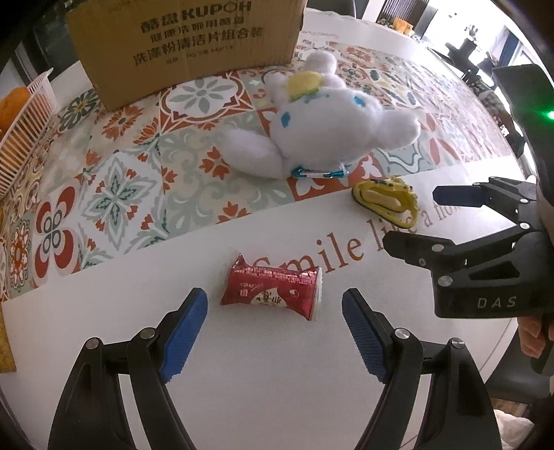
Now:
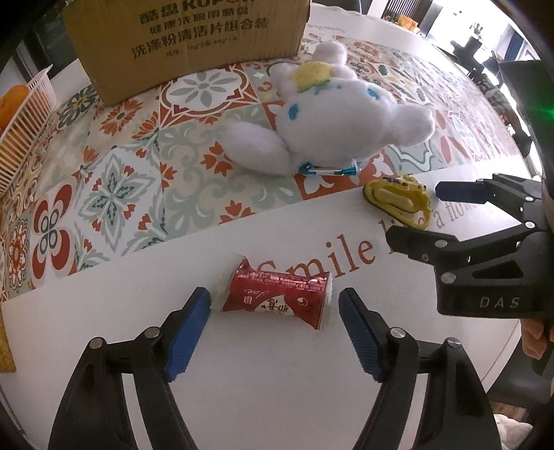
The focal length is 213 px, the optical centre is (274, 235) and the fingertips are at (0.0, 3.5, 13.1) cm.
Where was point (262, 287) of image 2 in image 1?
[256, 280]
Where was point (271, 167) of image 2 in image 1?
[265, 170]
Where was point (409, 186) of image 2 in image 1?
[395, 187]
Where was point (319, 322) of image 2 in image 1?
[311, 313]
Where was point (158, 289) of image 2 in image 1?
[159, 284]
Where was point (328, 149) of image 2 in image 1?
[318, 154]
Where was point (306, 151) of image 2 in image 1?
[298, 156]
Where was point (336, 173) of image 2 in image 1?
[325, 176]
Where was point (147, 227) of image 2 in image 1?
[150, 227]
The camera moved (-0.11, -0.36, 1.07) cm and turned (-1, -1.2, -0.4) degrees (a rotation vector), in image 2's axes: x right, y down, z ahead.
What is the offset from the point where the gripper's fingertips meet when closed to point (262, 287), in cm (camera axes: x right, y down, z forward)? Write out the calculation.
Same point in image 1: (256, 280)
Lens distortion: small
Without the rotation = (256, 280) rotated by (1, 1.2, 0.4) degrees = (260, 276)
Parallax in y = 276 - 287 = -11 px
Pixels from centre = 276 - 235 = 41 px
Depth = (focal length * move down - pixels from centre * move ahead) / parallax = (213 * (-0.36) - 41 * 1.07) / (-11) = (-76.68 - 43.87) / (-11) = -120.55 / (-11) = 11.0 cm
Right of the camera = (x - centre x) * depth / focal length = (262 - 274) * 11.0 / 213 = -0.6 cm
Down from the camera = (y - centre y) * depth / focal length = (287 - 235) * 11.0 / 213 = 2.7 cm
Offset = (right, down, depth) - fingertips = (-0.6, 2.7, 11.0) - (0.0, 3.5, 13.1) = (-0.6, -0.8, -2.1) cm
Between the fingers? maybe
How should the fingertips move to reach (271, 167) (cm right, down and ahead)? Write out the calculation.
Same point in image 1: (265, 170)
Lens distortion: small
Without the rotation = (265, 170) rotated by (1, 1.2, 0.4) degrees = (270, 166)
Parallax in x = 270 - 271 = -1 px, too small to triangulate
Depth: about 12.9 cm
Right of the camera: about -0.2 cm
Down from the camera: about -4.3 cm
Offset = (right, down, depth) - fingertips = (-0.2, -4.3, 12.9) - (0.0, 3.5, 13.1) = (-0.2, -7.8, -0.2) cm
Between the fingers? no
